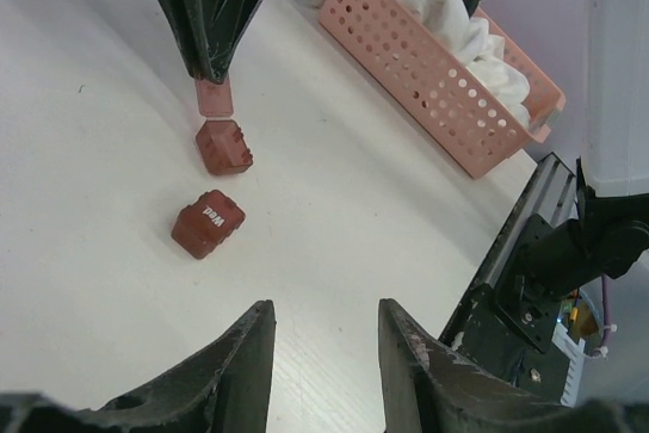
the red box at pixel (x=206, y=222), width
about 4.1cm
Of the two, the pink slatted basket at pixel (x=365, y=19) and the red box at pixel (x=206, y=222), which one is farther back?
the pink slatted basket
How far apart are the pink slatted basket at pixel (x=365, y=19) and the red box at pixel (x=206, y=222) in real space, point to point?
about 34.4cm
